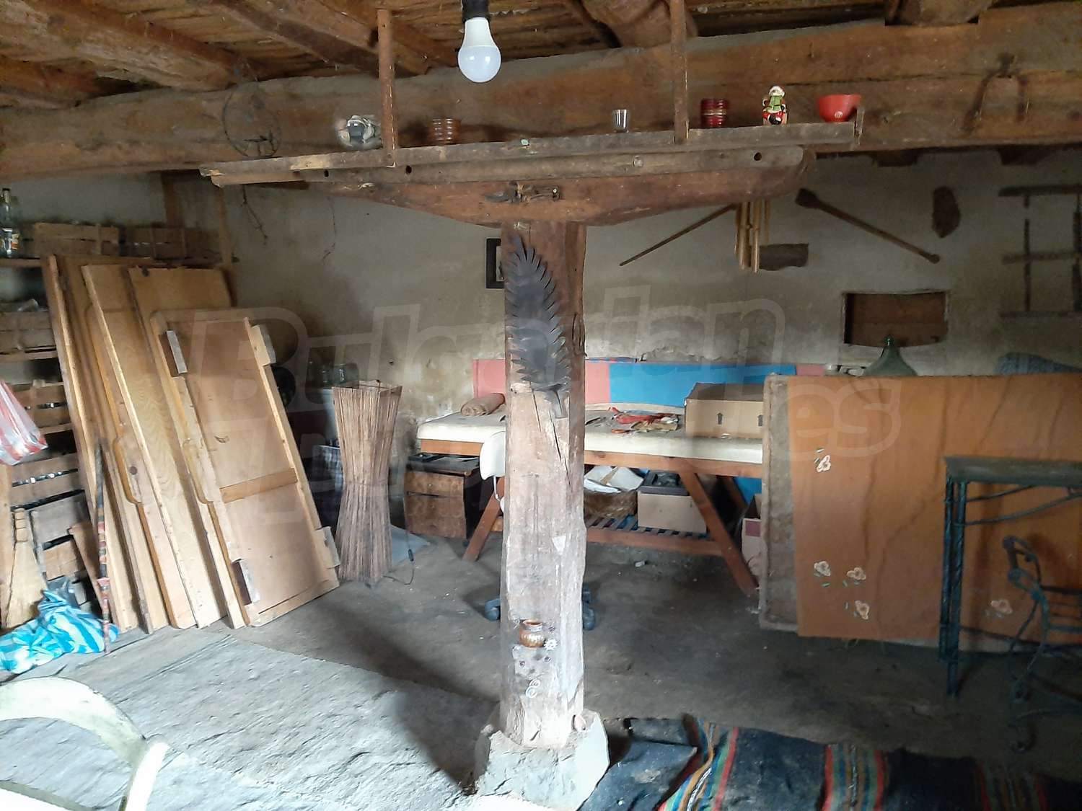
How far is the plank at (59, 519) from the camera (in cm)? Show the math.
Opposite edges: (31, 529), (88, 509)
Actual span ≈ 28.1 cm
Span in pixels = √((88 − 31)² + (529 − 509)²) = 60 px
Focal length ≈ 810 px
Distance from the camera = focal length × actual span / span in pixels = 810 × 28.1 / 60 = 379.4 cm
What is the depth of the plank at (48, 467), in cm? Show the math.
Opposite edges: (11, 476), (77, 459)
Actual span ≈ 31.1 cm
Span in pixels = √((77 − 11)² + (476 − 459)²) = 68 px
Distance from the camera = focal length × actual span / span in pixels = 810 × 31.1 / 68 = 370.5 cm
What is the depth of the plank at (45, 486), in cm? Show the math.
Opposite edges: (11, 497), (79, 482)
Actual span ≈ 32.1 cm
Span in pixels = √((79 − 11)² + (497 − 482)²) = 70 px
Distance from the camera = focal length × actual span / span in pixels = 810 × 32.1 / 70 = 371.4 cm
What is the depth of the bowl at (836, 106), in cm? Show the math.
Opposite edges: (817, 105), (859, 105)
Actual span ≈ 10.1 cm
Span in pixels = 859 − 817 = 42 px
Distance from the camera = focal length × actual span / span in pixels = 810 × 10.1 / 42 = 194.8 cm
